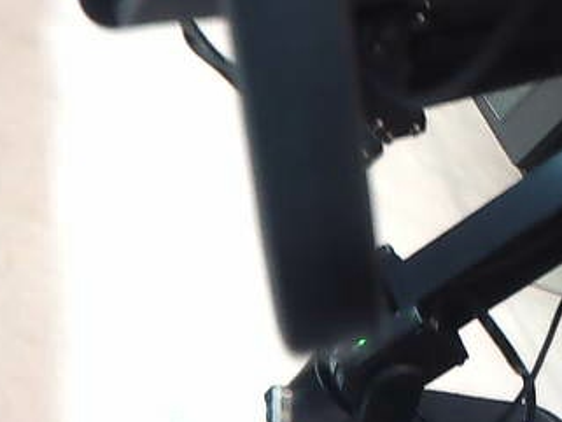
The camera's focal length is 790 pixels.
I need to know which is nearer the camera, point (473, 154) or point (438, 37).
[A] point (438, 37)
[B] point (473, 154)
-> [A]
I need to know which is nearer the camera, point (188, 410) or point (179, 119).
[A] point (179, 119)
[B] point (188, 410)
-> [B]
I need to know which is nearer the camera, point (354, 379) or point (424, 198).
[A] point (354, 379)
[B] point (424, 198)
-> [A]
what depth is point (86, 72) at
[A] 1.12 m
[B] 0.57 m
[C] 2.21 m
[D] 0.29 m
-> [C]
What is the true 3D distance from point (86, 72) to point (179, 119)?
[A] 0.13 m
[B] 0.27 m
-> [B]
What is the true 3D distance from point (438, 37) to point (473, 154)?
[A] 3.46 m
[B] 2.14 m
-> [A]
